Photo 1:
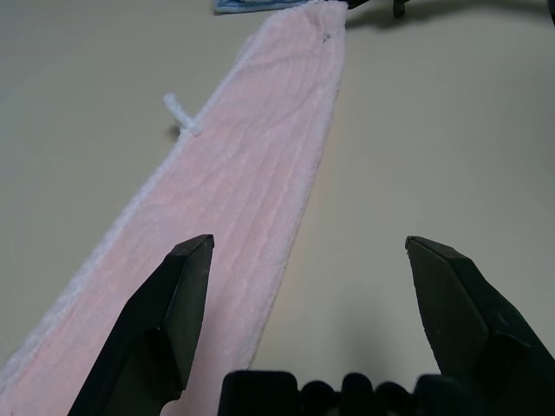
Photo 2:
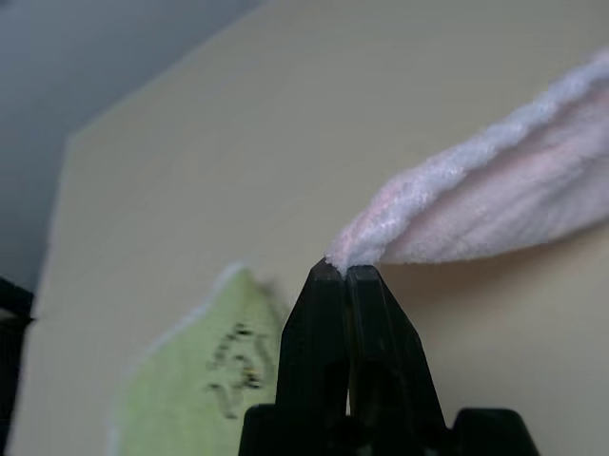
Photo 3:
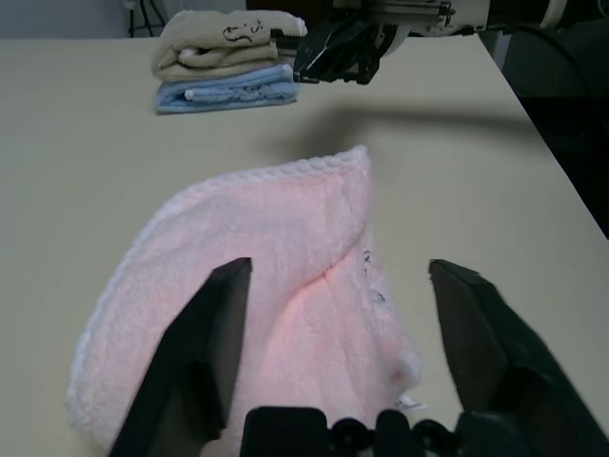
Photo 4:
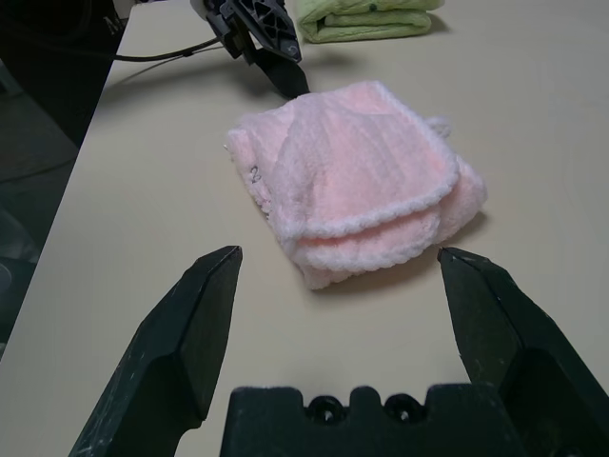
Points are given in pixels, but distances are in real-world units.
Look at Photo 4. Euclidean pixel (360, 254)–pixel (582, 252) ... 13.7 centimeters
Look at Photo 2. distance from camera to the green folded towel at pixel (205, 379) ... 22.9 centimeters
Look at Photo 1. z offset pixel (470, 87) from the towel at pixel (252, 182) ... 6.2 centimeters
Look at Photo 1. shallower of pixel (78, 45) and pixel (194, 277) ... pixel (194, 277)
